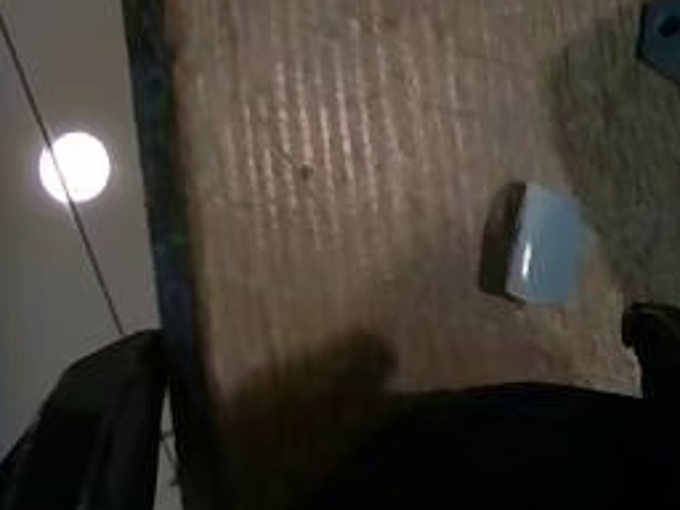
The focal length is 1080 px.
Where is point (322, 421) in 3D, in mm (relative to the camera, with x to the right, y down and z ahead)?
(-2, 17, 114)

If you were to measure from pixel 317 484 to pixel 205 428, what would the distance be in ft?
0.044

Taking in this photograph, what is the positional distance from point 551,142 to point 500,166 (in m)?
0.012

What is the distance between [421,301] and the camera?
133 mm

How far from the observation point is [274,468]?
0.109 m

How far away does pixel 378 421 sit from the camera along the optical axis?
0.396 ft

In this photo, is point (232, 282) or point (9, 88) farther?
point (9, 88)

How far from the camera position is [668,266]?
174mm

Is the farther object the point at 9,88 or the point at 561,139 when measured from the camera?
the point at 9,88

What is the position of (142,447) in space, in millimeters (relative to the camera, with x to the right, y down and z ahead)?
(-18, 18, 100)

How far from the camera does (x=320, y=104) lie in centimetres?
12.2

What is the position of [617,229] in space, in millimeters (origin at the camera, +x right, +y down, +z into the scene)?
(42, -4, 163)

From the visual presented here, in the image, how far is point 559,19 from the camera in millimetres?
154

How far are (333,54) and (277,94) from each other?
10 mm

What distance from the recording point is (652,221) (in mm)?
170

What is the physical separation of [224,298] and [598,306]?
0.070 metres

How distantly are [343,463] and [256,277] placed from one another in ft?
0.070

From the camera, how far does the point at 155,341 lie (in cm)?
11.4

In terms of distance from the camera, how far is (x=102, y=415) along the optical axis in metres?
0.096

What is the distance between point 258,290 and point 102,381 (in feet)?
0.065
